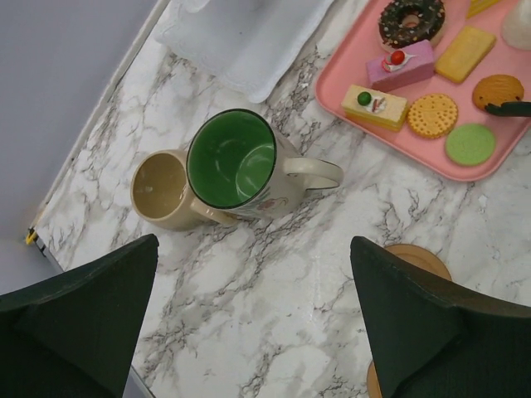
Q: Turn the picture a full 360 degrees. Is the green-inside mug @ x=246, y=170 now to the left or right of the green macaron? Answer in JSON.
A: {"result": "left"}
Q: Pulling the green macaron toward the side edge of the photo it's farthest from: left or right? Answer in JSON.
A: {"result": "left"}
